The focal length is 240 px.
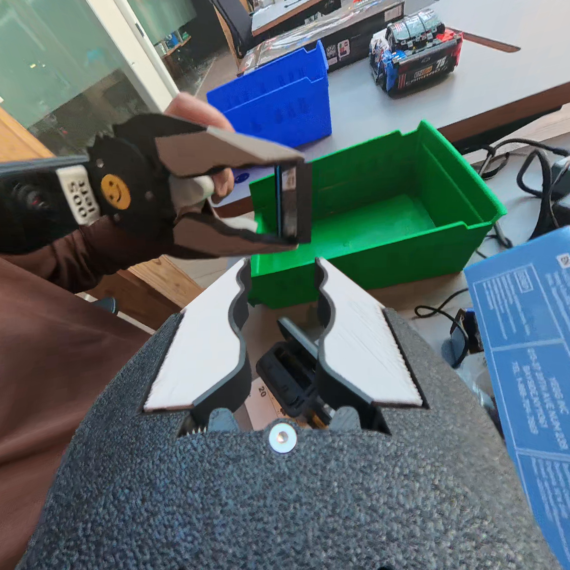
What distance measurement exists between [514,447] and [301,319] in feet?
0.82

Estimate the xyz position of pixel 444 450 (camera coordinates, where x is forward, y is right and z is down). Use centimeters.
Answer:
(5.3, 3.6, 3.7)

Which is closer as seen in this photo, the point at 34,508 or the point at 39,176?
the point at 39,176

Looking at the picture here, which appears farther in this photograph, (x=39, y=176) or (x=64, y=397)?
(x=64, y=397)

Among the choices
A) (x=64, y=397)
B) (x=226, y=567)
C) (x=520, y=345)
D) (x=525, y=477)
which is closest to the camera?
(x=226, y=567)

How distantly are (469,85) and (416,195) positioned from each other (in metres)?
0.21

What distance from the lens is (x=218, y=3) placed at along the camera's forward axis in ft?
6.71

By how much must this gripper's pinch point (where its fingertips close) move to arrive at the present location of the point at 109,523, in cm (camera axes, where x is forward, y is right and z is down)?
(-11.3, -2.9, 5.4)

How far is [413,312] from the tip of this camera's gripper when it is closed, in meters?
0.23

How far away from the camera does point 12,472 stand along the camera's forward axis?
21.3cm

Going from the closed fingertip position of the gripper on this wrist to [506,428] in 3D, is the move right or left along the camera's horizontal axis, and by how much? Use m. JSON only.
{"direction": "right", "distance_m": 0.118}

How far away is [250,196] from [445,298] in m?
0.35

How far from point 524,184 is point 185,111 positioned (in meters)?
0.43

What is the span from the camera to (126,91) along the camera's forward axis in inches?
126.70

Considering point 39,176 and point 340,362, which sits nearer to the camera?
point 340,362

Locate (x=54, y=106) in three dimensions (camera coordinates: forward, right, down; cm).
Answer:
(216.1, -208.3, -161.1)

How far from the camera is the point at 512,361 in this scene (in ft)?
0.45

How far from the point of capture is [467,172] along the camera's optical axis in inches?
10.45

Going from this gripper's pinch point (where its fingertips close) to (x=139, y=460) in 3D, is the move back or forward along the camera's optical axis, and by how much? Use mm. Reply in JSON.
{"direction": "back", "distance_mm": 102}

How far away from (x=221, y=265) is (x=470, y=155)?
135.9 centimetres

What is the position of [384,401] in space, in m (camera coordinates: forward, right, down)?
(0.063, 0.026, 0.031)

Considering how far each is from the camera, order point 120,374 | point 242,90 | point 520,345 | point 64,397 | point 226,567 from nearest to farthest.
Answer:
point 226,567 < point 120,374 < point 520,345 < point 64,397 < point 242,90

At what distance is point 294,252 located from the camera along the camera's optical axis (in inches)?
16.85

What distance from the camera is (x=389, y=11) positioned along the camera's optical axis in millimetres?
586

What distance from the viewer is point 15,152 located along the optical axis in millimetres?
498

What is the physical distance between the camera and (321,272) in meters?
0.12

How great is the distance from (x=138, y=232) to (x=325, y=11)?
108.27 inches
